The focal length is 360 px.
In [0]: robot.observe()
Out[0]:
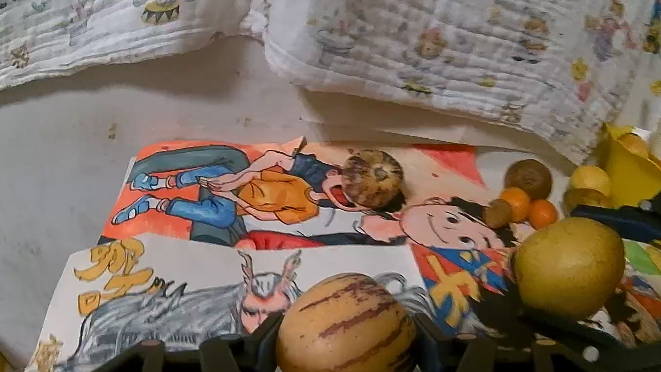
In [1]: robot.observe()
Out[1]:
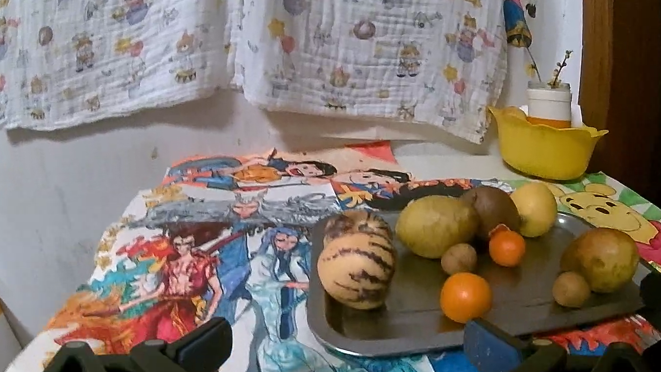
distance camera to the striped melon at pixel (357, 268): 9 inches.
